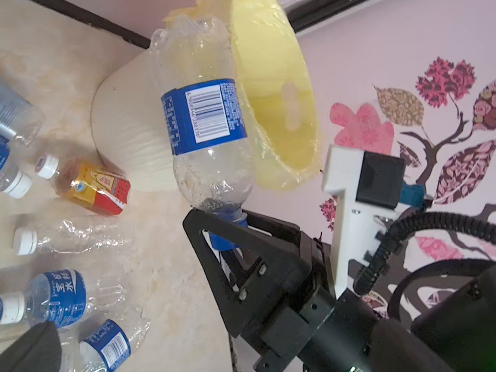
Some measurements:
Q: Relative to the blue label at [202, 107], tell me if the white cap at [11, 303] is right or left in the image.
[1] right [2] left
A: 2
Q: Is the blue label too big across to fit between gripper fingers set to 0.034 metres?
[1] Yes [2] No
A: 1
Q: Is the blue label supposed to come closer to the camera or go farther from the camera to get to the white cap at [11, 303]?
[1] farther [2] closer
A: 1
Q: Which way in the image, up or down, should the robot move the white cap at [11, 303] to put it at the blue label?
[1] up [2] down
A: 1
